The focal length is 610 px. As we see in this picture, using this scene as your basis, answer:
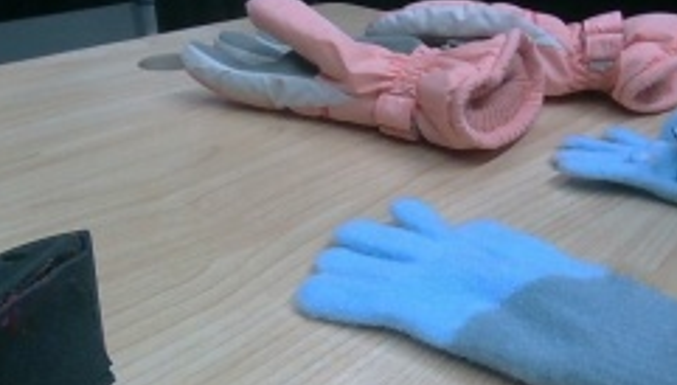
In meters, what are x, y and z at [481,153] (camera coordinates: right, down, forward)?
(0.076, -0.020, 0.327)

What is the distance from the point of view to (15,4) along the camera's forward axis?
1.633 metres

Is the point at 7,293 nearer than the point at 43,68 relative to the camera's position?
Yes

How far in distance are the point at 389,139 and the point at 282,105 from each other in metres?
0.068

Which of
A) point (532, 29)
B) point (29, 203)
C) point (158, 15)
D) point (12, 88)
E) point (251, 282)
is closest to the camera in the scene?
point (251, 282)

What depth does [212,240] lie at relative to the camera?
25.0 cm

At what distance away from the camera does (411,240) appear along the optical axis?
0.229 metres

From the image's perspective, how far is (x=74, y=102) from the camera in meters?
0.402

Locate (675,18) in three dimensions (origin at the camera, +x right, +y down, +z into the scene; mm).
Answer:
(205, -105, 375)

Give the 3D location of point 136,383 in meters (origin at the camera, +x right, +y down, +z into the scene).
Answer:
(-0.060, 0.057, 0.179)

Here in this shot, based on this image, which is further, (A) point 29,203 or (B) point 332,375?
(A) point 29,203

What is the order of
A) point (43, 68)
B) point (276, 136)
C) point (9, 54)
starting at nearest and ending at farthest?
point (276, 136)
point (43, 68)
point (9, 54)

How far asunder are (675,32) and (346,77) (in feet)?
0.651

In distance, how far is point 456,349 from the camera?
0.185 metres

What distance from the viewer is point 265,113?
379 millimetres

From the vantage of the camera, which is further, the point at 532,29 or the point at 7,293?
the point at 532,29

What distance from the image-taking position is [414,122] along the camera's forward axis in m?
0.319

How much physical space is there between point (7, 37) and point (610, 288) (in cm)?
170.4

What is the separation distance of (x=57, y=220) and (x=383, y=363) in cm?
16.2

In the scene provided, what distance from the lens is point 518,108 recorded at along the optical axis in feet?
1.117

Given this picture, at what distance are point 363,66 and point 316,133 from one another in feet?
0.155

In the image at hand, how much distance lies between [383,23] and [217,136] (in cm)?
12.9

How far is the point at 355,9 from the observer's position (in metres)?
0.650
